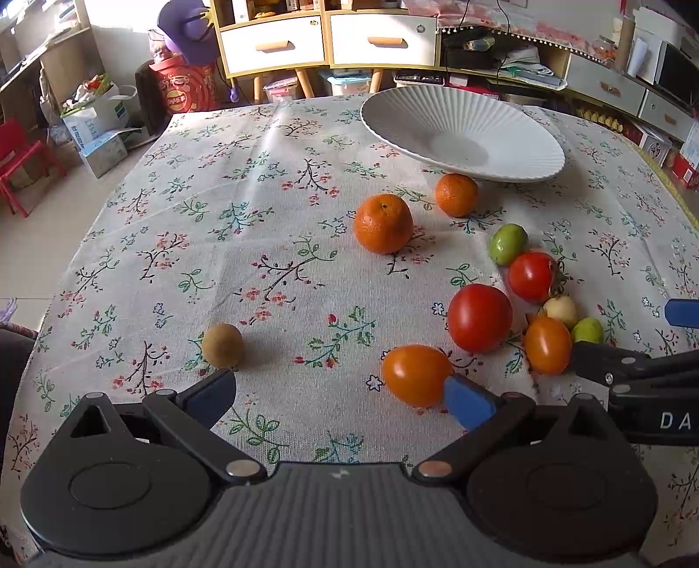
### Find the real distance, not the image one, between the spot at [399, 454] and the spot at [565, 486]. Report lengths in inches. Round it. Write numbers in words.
Four inches.

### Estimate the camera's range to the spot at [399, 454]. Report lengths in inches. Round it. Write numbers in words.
Six inches.

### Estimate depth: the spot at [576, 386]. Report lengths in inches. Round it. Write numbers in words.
Six inches.

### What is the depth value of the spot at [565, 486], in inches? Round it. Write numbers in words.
Two inches.

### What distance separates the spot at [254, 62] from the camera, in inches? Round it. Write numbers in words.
Thirty-five inches.

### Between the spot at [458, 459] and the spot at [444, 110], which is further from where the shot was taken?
The spot at [444, 110].

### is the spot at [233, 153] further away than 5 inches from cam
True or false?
True.

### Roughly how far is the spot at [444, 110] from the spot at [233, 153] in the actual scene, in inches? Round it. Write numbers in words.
Ten inches.

